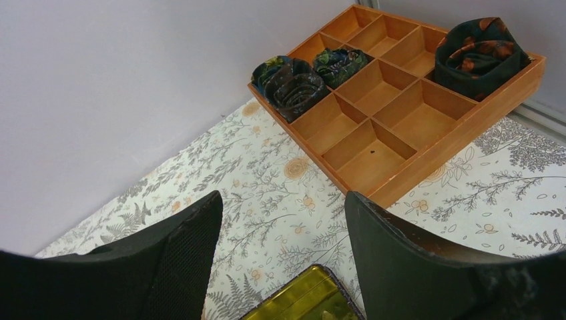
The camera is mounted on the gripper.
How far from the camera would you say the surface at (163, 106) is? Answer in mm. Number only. 549
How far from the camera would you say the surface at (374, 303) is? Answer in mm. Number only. 102
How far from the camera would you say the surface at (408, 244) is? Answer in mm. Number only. 79
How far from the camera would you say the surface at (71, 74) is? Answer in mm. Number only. 455
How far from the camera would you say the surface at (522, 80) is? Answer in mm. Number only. 317
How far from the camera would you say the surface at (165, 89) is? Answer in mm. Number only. 530
